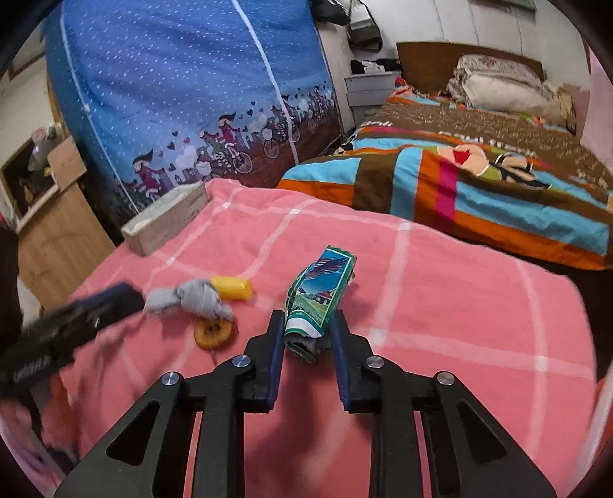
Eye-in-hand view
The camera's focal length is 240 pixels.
For this image, determine the depth of pixel (298, 353).
1: 0.111m 2: 0.481m 3: 0.231m 4: 1.000m
-> 1
Quick sanity check: pixel (249, 92) more than 0.5m out from the camera?
1: No 2: Yes
-> 2
Estimate the real-world distance between pixel (298, 353) and pixel (322, 196).
1: 0.392m 2: 0.595m
-> 1
